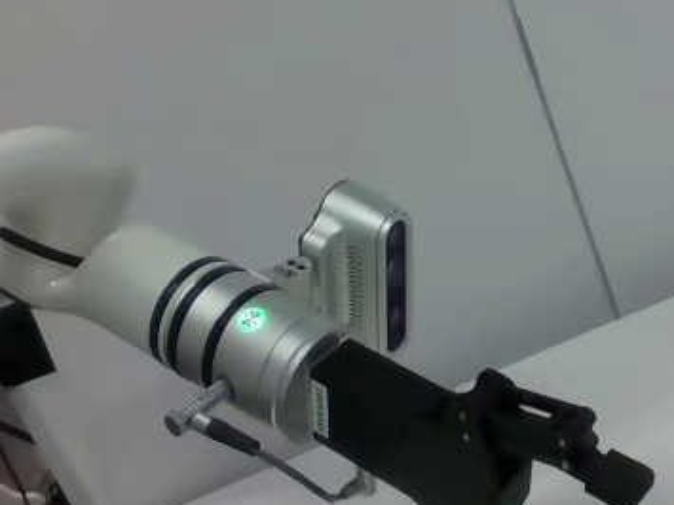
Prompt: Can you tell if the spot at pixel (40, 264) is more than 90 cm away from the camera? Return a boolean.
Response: false

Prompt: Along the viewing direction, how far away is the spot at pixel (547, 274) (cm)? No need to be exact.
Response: 86 cm

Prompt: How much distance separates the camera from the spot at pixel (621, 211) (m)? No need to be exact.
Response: 0.86 m

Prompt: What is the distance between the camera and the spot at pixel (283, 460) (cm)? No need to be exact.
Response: 80 cm

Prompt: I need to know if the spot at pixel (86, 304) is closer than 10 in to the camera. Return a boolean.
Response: false

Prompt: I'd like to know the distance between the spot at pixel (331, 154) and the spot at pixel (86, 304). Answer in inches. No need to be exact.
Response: 12 in

